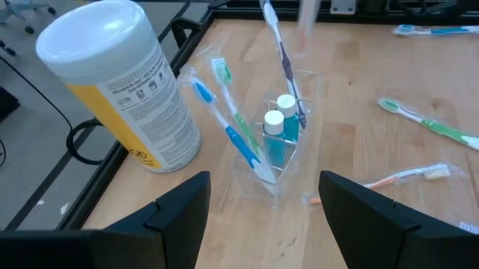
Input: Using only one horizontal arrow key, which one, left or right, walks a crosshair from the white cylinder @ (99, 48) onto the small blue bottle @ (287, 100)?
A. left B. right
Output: B
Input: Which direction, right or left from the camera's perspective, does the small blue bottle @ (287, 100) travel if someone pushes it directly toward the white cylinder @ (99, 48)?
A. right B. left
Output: B
